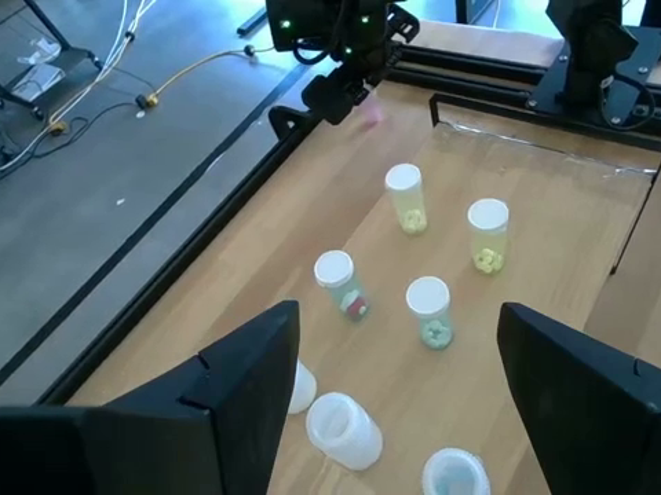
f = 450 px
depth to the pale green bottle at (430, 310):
263 mm
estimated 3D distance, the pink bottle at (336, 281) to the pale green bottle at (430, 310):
67 mm
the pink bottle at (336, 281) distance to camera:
297 mm
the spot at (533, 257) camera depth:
328 mm
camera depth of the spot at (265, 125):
2258 mm
